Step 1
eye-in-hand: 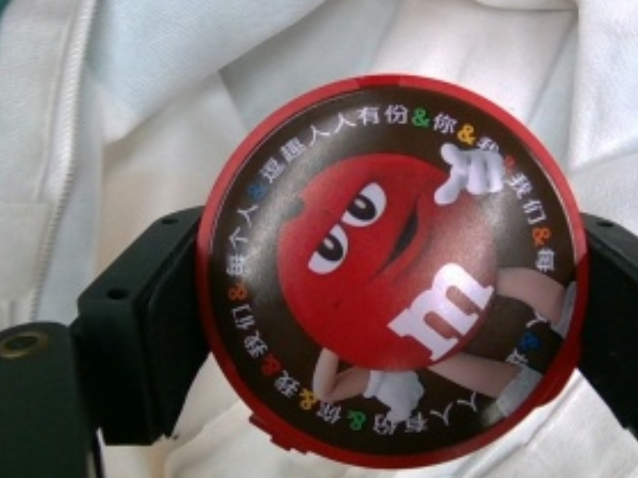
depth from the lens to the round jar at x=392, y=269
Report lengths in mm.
71 millimetres.
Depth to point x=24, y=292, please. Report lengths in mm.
129 millimetres.
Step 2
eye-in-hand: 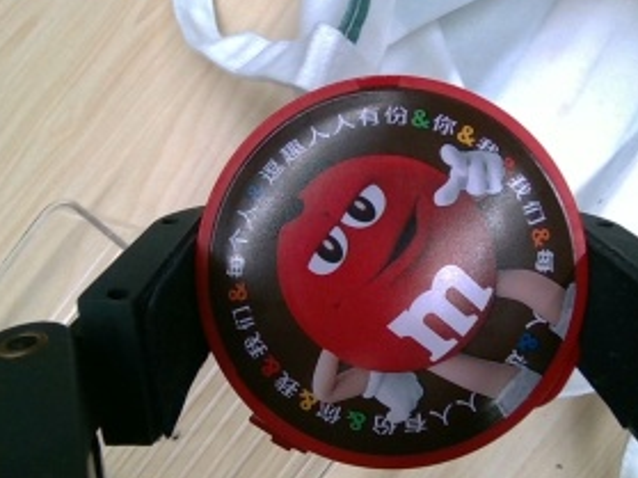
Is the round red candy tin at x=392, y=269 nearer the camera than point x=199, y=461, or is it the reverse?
The round red candy tin at x=392, y=269.
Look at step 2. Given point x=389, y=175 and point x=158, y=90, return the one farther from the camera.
Point x=158, y=90.
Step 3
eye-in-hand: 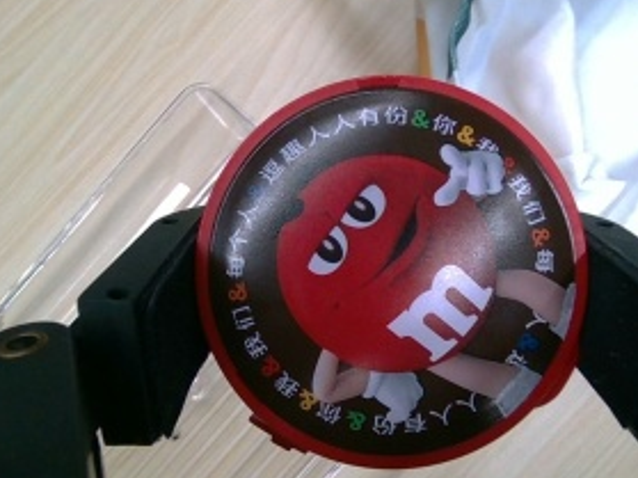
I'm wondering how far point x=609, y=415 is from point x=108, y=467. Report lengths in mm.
274 millimetres.
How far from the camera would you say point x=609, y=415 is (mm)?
248 millimetres.
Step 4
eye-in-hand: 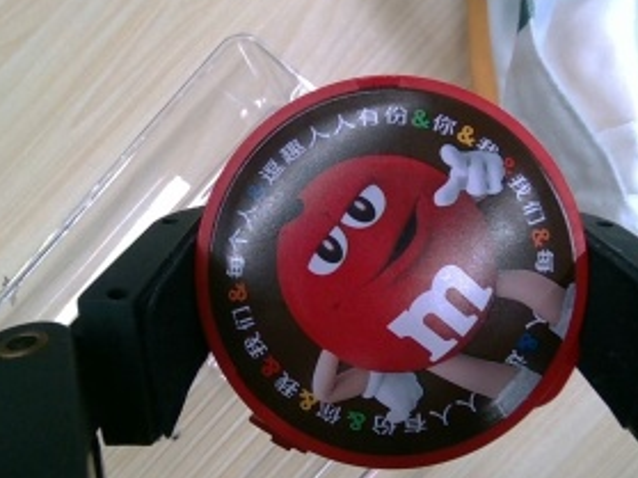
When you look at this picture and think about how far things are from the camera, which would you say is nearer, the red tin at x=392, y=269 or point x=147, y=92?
The red tin at x=392, y=269.
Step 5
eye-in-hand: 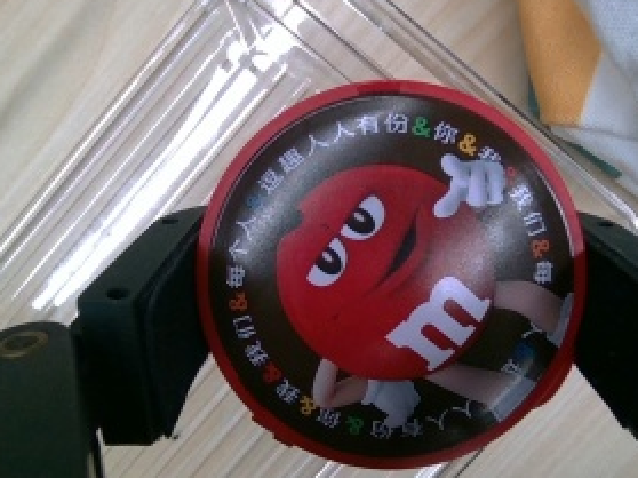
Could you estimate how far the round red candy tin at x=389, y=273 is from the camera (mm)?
80 millimetres.
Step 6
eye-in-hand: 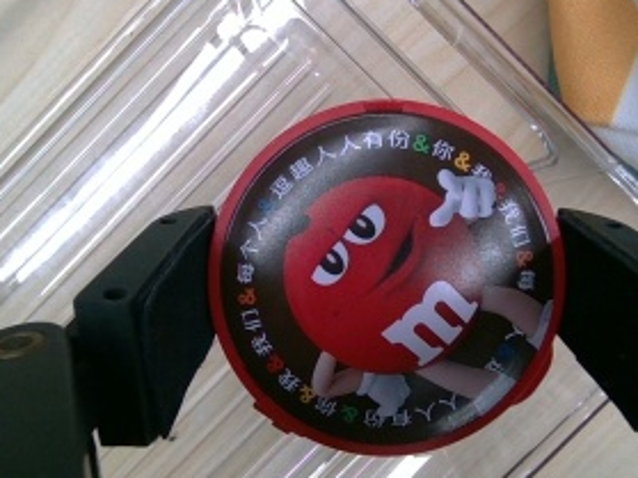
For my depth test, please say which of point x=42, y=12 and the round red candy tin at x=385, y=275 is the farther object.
Point x=42, y=12.
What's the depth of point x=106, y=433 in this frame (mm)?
76 millimetres.
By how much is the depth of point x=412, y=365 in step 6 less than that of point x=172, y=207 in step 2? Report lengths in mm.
202 millimetres.
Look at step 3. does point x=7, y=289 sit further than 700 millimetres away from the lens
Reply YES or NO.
NO.
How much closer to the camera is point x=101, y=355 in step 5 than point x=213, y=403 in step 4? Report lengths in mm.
194 millimetres.
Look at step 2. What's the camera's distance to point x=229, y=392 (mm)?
269 millimetres.
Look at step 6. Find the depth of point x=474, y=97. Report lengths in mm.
164 millimetres.
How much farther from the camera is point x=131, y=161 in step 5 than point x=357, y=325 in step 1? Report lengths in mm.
124 millimetres.
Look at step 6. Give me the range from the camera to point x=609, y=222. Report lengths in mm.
92 millimetres.
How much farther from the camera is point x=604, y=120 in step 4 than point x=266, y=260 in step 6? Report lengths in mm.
138 millimetres.
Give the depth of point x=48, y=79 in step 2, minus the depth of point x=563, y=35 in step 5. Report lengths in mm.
166 millimetres.
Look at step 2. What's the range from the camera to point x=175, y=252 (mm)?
82 millimetres.
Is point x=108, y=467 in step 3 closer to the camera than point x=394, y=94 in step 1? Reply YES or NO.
NO.
